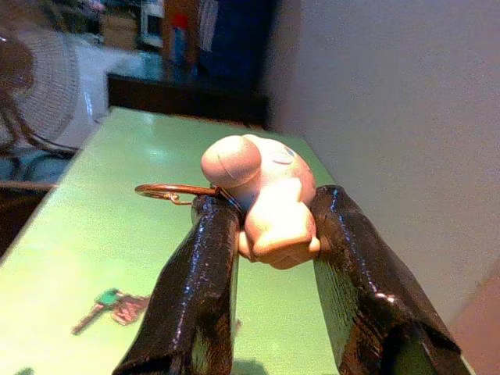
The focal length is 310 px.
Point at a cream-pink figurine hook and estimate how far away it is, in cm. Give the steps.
Location: (266, 176)
Edge pixels: (241, 136), (299, 263)
Size in pixels = √((299 − 241)² + (263 − 136)²) = 140 px
Real size ≈ 4.0 cm
Distance from the camera = focal length × real size ÷ size in pixels = 310 × 4.0 ÷ 140 = 8.9 cm
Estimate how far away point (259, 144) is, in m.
0.10
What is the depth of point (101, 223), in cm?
34.5
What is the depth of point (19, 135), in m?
0.79
